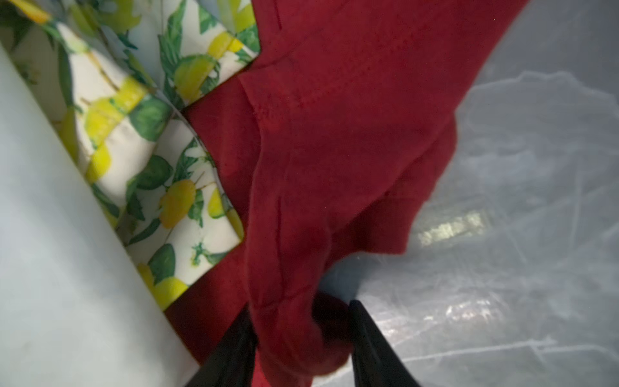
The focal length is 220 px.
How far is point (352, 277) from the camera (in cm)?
11.5
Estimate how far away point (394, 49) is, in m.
0.09
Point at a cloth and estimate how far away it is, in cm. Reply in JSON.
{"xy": [332, 144], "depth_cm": 8.6}
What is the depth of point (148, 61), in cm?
10.0
